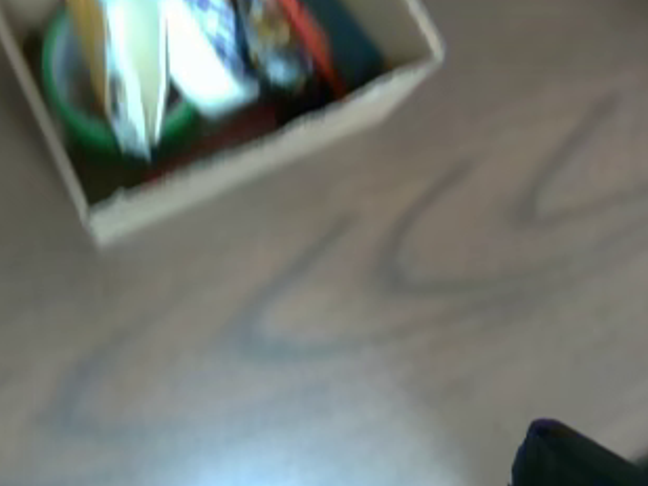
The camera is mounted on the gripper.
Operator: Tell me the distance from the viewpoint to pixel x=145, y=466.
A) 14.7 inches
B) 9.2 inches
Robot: A) 14.7 inches
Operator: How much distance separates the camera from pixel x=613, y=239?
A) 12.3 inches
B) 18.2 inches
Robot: B) 18.2 inches
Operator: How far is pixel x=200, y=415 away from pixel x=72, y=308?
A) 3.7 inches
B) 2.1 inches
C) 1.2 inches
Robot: A) 3.7 inches
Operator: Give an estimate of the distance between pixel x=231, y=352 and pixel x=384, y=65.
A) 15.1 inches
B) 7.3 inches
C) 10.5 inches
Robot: B) 7.3 inches
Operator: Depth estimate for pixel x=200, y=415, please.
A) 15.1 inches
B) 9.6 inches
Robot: A) 15.1 inches
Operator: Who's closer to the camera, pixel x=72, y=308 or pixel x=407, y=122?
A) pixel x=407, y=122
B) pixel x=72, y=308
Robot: B) pixel x=72, y=308
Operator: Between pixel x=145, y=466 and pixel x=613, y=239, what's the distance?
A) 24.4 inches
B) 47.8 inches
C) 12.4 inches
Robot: C) 12.4 inches
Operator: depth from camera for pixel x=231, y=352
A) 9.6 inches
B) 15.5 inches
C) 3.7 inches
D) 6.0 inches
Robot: B) 15.5 inches
